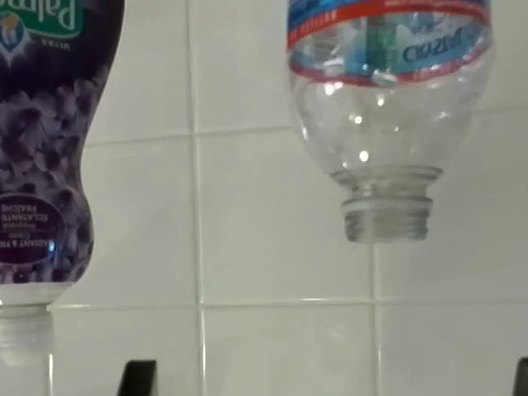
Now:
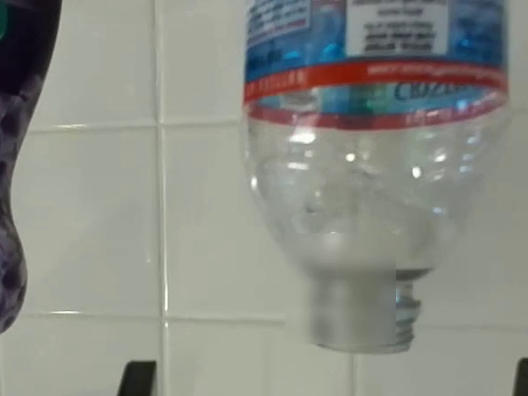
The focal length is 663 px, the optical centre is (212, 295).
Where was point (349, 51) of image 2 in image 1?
out of view
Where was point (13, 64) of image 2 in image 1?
[86, 55]
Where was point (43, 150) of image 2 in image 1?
[92, 160]
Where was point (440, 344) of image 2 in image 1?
[454, 317]
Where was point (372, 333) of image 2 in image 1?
[395, 220]
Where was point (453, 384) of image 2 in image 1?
[467, 355]
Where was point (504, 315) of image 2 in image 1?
[510, 288]
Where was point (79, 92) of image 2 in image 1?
[123, 109]
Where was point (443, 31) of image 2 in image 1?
out of view
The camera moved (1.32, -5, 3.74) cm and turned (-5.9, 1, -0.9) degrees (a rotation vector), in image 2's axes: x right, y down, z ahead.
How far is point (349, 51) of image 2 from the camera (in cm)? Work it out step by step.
Match in image 1: out of view, so can't triangulate
Estimated depth ~ 13.1 cm
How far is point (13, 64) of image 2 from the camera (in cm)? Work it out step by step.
Match in image 1: (86, 55)
Lens distortion: small
Corrected for the turn = (86, 55) rotated by (5.9, -1, 0.9) degrees = (73, -29)
Disparity in y = -29 - 64 = -93 px
Pixels from centre = -29 - 295 = -324 px
Depth = (focal length * move down - pixels from centre * move ahead) / disparity = (663 * (-5) - (-324) * 3.74) / (-93) = (-3315 - (-1211.76)) / (-93) = -2103.24 / (-93) = 22.6 cm
